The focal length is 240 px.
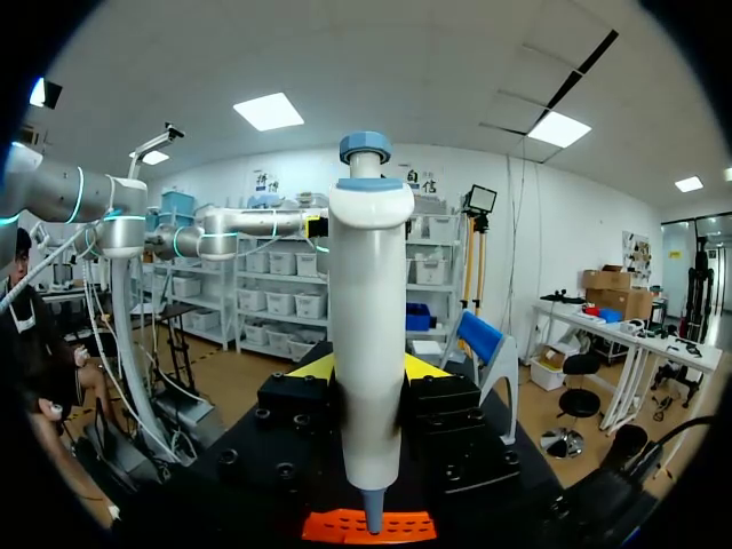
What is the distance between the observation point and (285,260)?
93.25 inches

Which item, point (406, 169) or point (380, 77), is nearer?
point (380, 77)

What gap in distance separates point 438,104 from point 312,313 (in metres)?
2.386

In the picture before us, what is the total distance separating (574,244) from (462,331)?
3.219m

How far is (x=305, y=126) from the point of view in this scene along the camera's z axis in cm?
233.2

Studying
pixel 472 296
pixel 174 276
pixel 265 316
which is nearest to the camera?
pixel 265 316

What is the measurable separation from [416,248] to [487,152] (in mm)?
1637

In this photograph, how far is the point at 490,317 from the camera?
2598 millimetres

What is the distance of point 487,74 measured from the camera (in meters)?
1.261

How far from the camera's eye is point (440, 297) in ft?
8.736

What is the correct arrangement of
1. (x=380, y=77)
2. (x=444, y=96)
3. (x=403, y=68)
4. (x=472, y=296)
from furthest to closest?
(x=472, y=296) → (x=444, y=96) → (x=380, y=77) → (x=403, y=68)

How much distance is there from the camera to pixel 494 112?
1755 millimetres

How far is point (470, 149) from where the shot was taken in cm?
261.3

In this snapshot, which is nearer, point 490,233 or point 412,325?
point 412,325

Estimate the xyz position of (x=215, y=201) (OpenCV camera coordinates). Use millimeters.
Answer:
(-2334, -988, 2990)

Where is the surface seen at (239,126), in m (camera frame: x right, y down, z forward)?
(-1.529, -1.644, 2.152)

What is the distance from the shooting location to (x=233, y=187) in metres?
2.953

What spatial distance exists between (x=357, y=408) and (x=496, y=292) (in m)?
2.942

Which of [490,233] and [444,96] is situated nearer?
[444,96]

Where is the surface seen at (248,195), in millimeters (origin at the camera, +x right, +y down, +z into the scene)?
(-1684, -1001, 2921)

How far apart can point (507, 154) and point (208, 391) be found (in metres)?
4.188

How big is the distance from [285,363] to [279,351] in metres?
0.143

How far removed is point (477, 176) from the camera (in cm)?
261.5
